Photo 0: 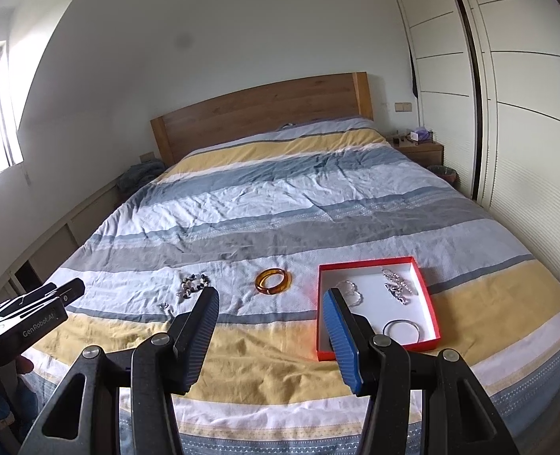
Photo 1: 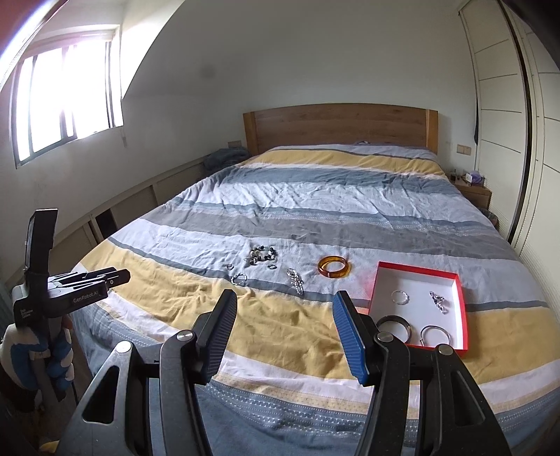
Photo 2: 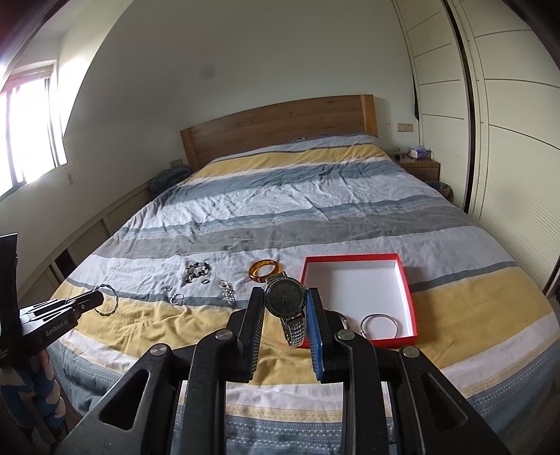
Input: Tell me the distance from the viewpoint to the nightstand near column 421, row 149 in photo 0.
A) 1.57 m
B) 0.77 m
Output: A
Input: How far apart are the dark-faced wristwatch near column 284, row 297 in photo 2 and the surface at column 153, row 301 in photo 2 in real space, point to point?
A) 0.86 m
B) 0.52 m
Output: B
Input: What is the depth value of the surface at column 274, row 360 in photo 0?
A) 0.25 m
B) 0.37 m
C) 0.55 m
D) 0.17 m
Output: B
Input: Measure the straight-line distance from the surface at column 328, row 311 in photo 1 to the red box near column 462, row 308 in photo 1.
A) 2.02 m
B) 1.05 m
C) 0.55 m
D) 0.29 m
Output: D
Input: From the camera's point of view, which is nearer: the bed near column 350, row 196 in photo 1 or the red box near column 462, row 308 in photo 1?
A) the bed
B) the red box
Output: B
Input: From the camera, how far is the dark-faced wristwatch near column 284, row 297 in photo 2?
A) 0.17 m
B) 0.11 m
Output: B
